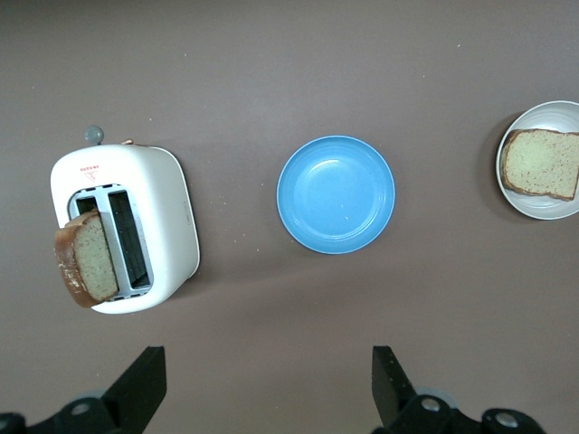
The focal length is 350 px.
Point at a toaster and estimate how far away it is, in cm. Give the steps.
Position in the image: (136, 184)
Opposite edges: (108, 145), (146, 309)
Size in pixels = √((146 - 108)² + (309 - 145)²) = 168 px
Physical size ≈ 21.8 cm
Distance = focal length · physical size / size in pixels = 350 · 21.8 / 168 = 45.4 cm
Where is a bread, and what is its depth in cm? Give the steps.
Position in the image: (81, 248)
Opposite edges: (73, 219), (95, 304)
Size in pixels = √((95 - 73)² + (304 - 219)²) = 88 px
Physical size ≈ 10.3 cm
Distance = focal length · physical size / size in pixels = 350 · 10.3 / 88 = 41.0 cm
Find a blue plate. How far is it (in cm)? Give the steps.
Position in the image: (336, 193)
Opposite edges: (277, 194), (394, 194)
Size in pixels = 394 - 277 = 117 px
Physical size ≈ 19.9 cm
Distance = focal length · physical size / size in pixels = 350 · 19.9 / 117 = 59.5 cm
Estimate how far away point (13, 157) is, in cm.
59.0
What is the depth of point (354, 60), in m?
0.58
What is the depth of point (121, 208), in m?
0.47
